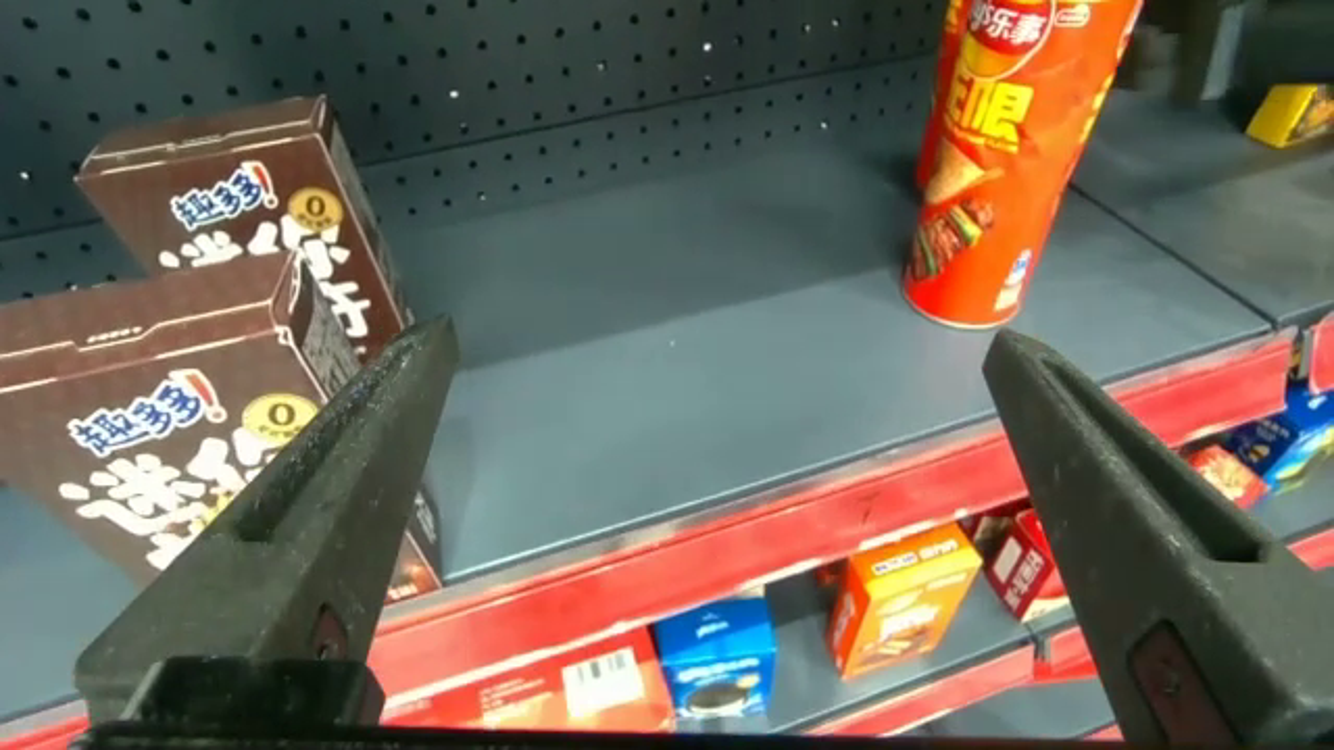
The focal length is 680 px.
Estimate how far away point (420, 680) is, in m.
0.295
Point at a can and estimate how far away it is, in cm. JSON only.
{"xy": [1039, 44], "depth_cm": 29.2}
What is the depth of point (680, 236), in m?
0.477
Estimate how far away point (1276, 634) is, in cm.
6.7
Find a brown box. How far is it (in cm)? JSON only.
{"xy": [174, 371], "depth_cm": 18.8}
